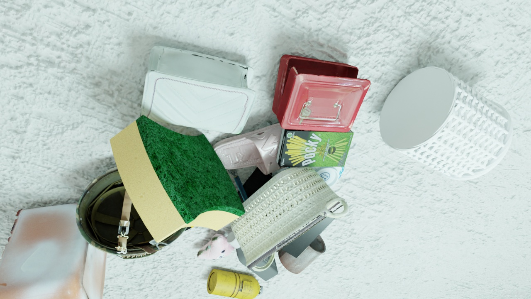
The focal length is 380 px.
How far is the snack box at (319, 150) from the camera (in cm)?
78.1
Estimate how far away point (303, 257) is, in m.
1.020
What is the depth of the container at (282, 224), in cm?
82.3
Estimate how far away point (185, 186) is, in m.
0.670
